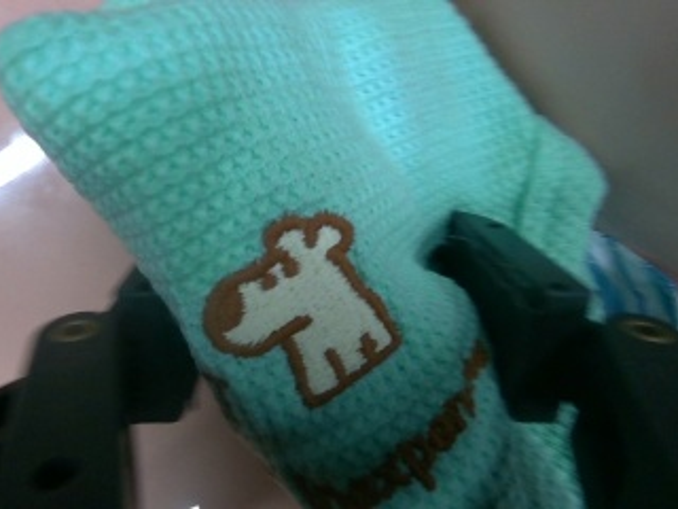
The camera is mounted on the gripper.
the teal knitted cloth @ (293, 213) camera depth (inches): 2.8
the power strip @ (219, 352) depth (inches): No power strip in this image
